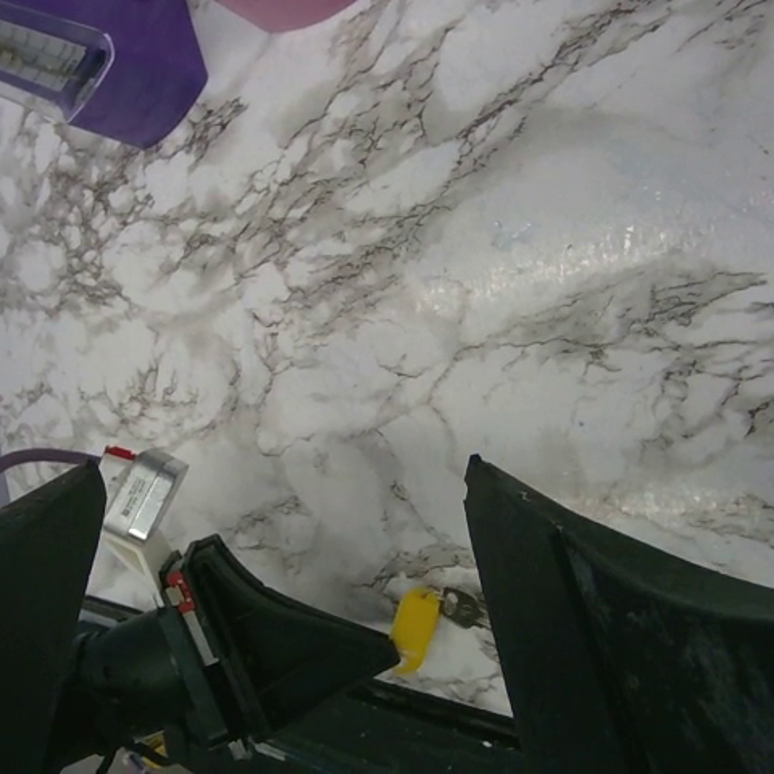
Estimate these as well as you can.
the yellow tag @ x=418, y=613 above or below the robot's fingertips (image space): below
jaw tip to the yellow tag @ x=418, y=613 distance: 23.3 cm
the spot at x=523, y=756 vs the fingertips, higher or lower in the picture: lower
